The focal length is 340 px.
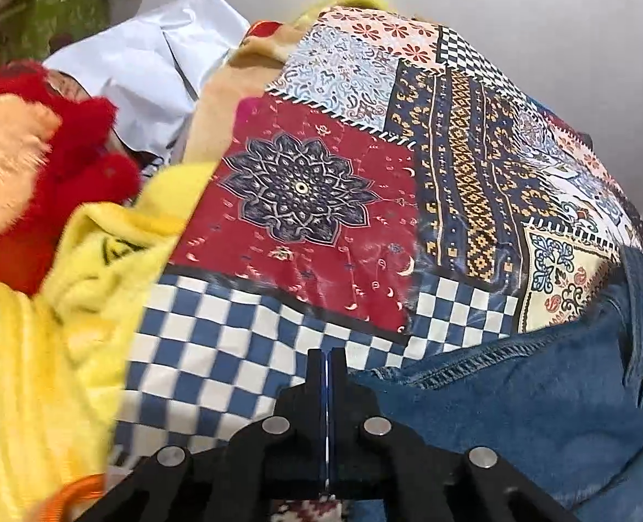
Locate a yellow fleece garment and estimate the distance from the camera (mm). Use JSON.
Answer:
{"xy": [52, 359], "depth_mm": 133}

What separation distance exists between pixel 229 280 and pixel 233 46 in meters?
0.513

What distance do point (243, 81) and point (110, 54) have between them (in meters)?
0.301

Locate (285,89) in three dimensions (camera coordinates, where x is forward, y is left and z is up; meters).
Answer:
(0.307, 0.037, 0.173)

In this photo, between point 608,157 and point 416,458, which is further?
point 608,157

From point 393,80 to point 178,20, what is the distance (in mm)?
466

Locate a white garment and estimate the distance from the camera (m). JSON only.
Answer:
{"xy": [150, 51], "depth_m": 0.431}

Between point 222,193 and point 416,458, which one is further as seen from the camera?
point 222,193

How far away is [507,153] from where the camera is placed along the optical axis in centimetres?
36.1

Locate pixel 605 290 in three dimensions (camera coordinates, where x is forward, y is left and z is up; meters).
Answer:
(0.217, -0.248, -0.023)

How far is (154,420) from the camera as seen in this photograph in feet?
0.416

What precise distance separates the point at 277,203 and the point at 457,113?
274mm

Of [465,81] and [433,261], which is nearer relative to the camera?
[433,261]

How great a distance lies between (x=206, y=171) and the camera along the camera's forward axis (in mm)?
237

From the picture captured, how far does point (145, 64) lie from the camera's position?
410mm

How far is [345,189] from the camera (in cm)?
26.4

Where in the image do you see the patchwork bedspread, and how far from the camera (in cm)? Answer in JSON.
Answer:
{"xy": [328, 183], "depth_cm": 26.5}

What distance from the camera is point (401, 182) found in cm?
27.9

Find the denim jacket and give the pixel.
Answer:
(574, 414)

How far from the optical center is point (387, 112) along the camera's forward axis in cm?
33.9

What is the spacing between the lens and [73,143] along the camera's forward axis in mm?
247
